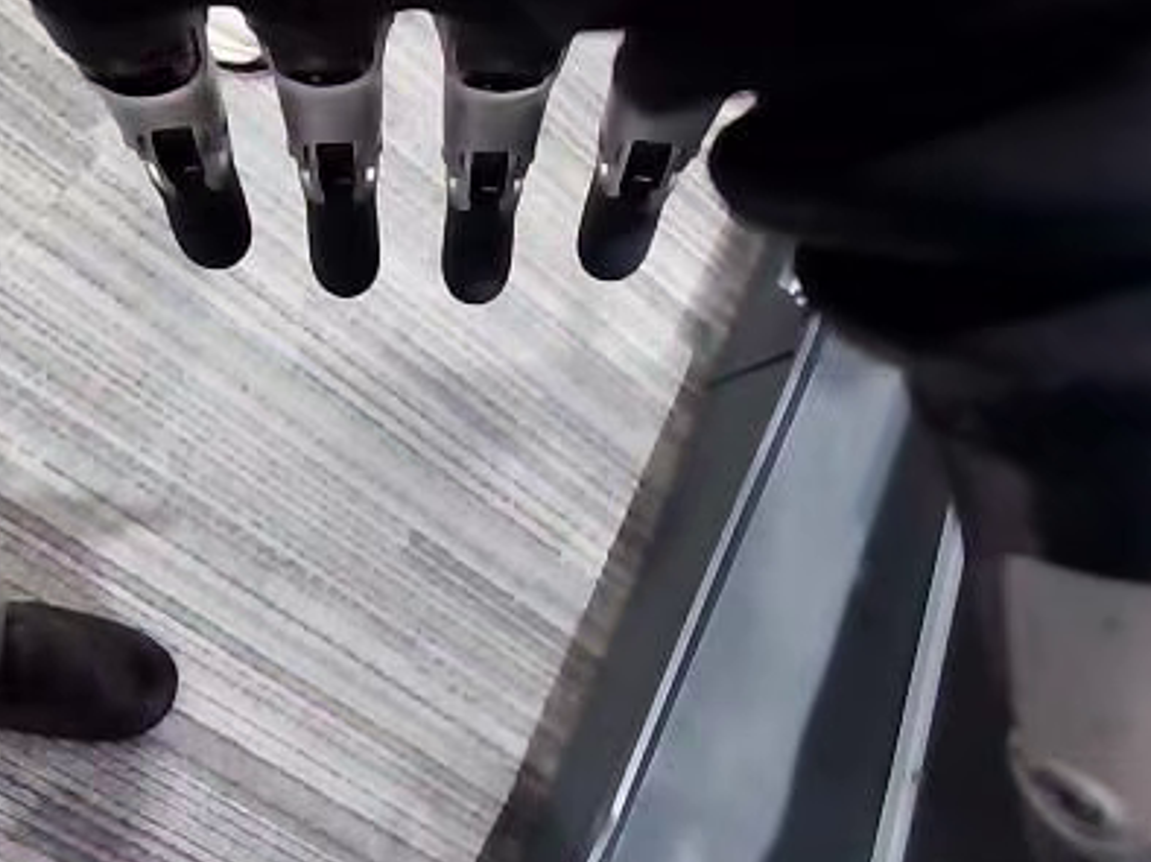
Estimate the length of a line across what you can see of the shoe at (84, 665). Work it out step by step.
Real size ≈ 6.2 cm
Edges: (70, 737), (94, 617)
Apparent size = sqrt((94 - 70)^2 + (737 - 617)^2) = 122 px
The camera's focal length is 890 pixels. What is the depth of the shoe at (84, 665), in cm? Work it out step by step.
Depth = focal length * real size / apparent size = 890 * 6.2 / 122 = 45.2 cm
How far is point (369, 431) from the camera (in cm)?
60.4
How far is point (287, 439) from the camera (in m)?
0.580
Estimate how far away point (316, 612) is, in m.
0.563
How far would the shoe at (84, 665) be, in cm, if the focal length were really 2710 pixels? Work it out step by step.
Depth = focal length * real size / apparent size = 2710 * 6.2 / 122 = 137.7 cm
